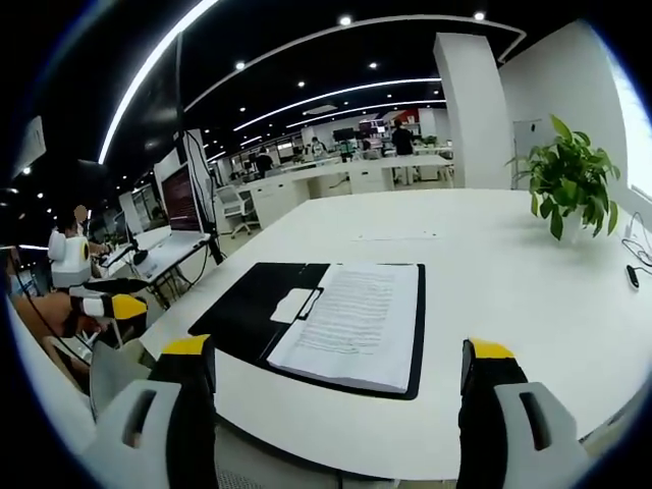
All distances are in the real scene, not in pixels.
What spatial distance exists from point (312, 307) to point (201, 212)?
0.463 meters

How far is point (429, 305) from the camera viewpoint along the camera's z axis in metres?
0.353

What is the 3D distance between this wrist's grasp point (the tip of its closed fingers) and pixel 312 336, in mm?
228

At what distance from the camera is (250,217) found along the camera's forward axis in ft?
11.067

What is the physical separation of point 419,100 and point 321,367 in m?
7.231

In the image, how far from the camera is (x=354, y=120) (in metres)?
5.709

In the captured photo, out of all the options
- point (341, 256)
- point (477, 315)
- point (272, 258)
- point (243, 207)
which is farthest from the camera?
point (243, 207)

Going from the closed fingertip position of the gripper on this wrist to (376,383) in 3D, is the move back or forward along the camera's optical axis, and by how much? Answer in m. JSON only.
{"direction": "forward", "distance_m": 0.108}

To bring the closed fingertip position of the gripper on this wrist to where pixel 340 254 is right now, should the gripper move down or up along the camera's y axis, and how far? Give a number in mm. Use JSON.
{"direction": "up", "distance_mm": 50}

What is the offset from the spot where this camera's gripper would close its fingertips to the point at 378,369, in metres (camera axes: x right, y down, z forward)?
(0.055, 0.099, 0.128)

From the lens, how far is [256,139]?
5478mm

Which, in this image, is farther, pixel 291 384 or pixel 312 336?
pixel 312 336

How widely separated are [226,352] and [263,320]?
0.104 metres

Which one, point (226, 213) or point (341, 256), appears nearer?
point (341, 256)

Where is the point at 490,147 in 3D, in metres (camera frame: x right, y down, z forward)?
(1.970, -1.297, 1.955)

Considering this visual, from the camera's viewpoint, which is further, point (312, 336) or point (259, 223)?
point (259, 223)

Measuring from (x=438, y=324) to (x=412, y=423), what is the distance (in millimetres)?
173

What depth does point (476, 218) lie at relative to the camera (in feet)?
2.064

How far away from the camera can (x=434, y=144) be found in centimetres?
465.9

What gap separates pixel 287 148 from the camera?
5.754 m

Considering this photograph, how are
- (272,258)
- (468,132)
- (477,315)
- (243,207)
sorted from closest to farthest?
(477,315) → (272,258) → (468,132) → (243,207)

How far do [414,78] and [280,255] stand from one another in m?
5.288

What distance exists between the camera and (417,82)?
12.174 ft

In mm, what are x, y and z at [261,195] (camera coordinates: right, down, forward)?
(-1027, -773, 2845)

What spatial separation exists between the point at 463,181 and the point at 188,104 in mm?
4631

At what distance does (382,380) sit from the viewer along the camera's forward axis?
23.5 centimetres

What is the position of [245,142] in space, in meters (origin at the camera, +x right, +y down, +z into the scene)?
(-2.646, -3.198, 5.420)
